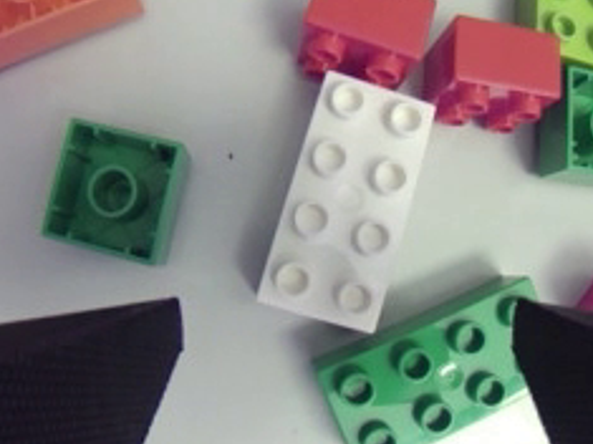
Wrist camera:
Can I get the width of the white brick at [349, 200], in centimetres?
3.0
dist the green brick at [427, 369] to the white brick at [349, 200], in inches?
1.9
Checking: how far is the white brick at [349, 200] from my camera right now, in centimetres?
14.6
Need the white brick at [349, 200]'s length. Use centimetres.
6.3
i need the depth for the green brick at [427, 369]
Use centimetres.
13.9
